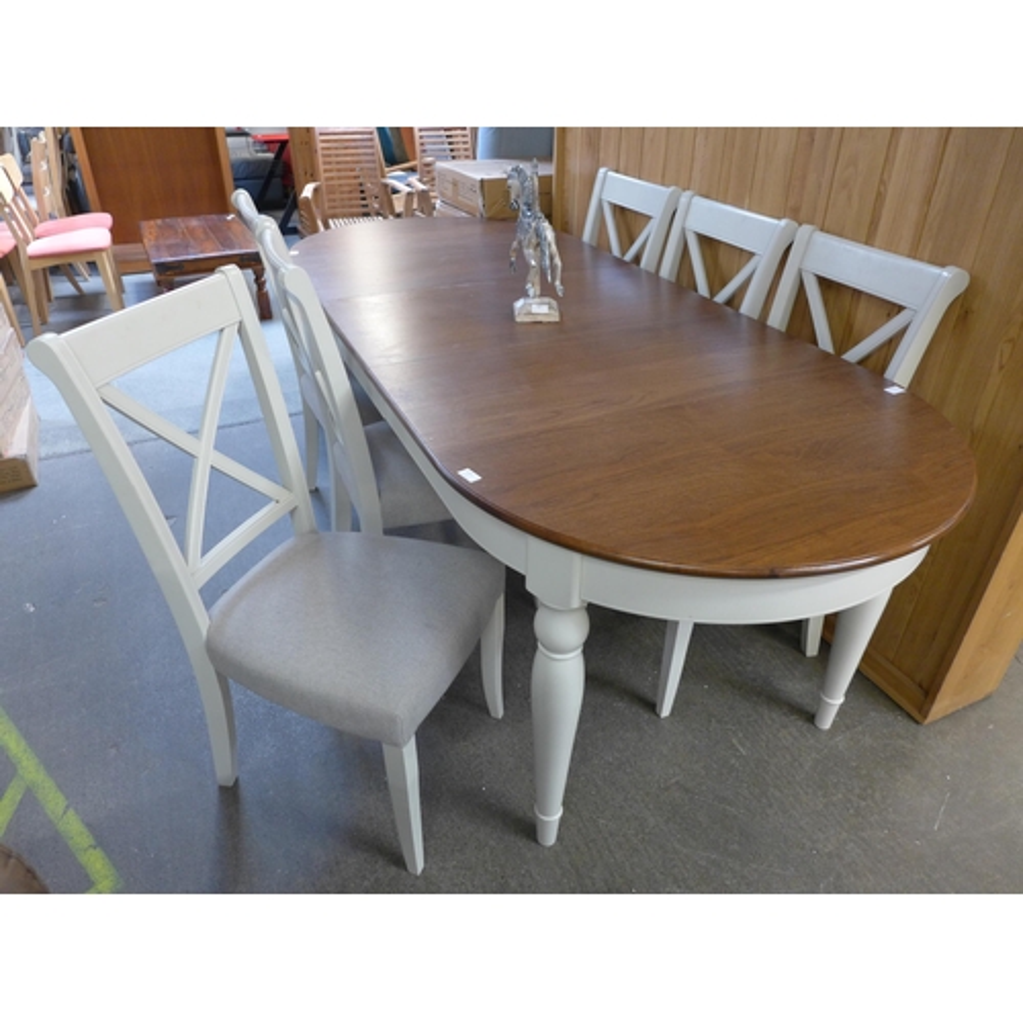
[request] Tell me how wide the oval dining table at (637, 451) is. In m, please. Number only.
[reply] 1.07
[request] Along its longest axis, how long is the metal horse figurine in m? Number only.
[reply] 0.36
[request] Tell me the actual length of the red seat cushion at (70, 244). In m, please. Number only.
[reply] 0.40
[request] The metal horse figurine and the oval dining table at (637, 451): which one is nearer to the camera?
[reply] oval dining table
